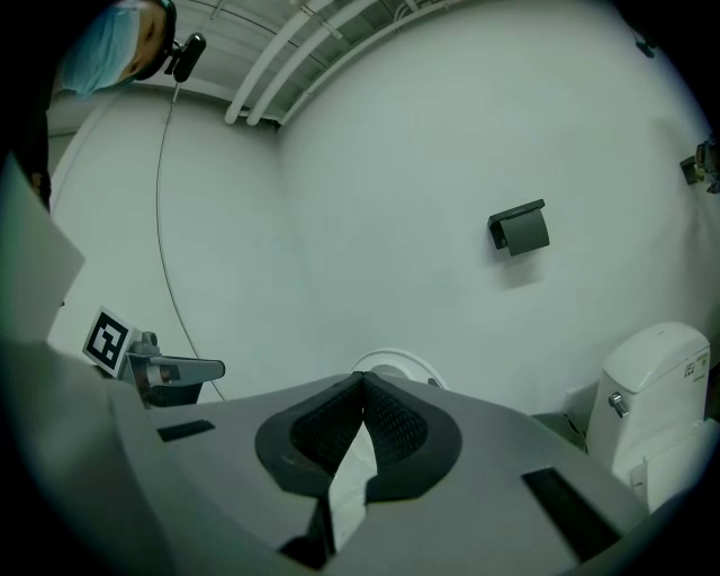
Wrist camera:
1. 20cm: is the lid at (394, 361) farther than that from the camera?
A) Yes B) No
A) Yes
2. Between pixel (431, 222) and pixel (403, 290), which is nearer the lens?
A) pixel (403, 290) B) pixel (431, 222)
B) pixel (431, 222)
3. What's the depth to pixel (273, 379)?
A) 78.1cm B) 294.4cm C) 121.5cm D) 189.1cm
A) 78.1cm
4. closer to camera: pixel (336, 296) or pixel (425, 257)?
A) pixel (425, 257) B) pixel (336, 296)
A) pixel (425, 257)
